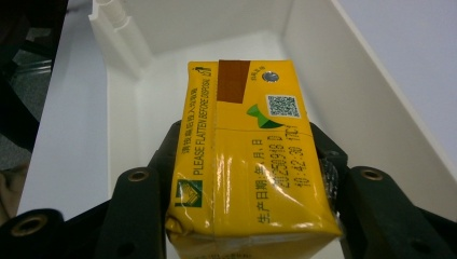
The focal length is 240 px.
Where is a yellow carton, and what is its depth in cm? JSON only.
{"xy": [249, 212], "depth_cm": 6.3}
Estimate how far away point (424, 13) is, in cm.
28.0
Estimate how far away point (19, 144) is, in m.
0.408
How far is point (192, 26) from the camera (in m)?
0.246
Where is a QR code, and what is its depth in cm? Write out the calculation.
Location: (282, 107)
Edges: (268, 105), (297, 107)
Size in the image = √((297 − 268)² + (107 − 105)²) = 29 px
True size ≈ 1.0 cm
Depth = focal length × true size ÷ size in the image = 240 × 1.0 ÷ 29 = 8.3 cm
